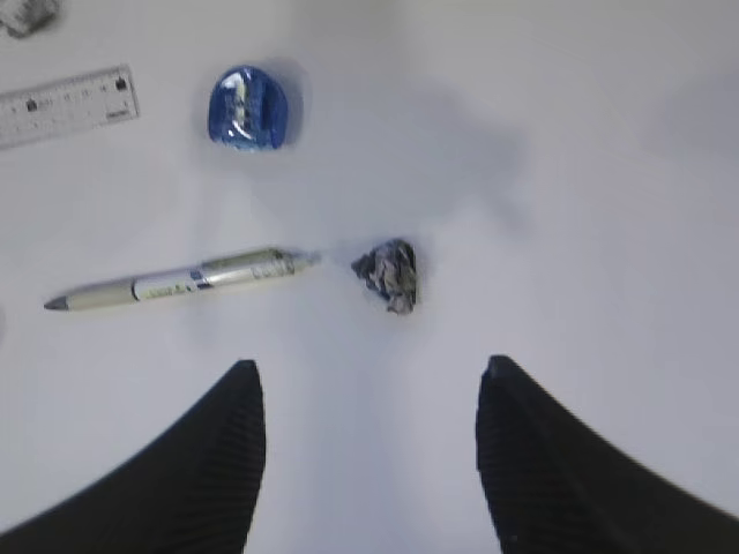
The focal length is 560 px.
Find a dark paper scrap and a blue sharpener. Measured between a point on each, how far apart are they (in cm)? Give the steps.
Dark paper scrap: pixel (388, 272), depth ~ 26.4 cm
Blue sharpener: pixel (246, 109), depth ~ 27.5 cm
Offset in the image plane ~ 10.5 cm
Depth offset = 27.5 - 26.4 = 1.1 cm
Total distance = sqrt(offset in the image plane**2 + depth offset**2) = sqrt(10.5**2 + 1.1**2) = 10.6 cm
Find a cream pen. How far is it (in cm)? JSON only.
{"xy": [184, 281], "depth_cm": 29.2}
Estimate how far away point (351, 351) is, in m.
0.29
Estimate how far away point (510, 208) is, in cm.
27.6
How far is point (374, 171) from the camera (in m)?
0.28
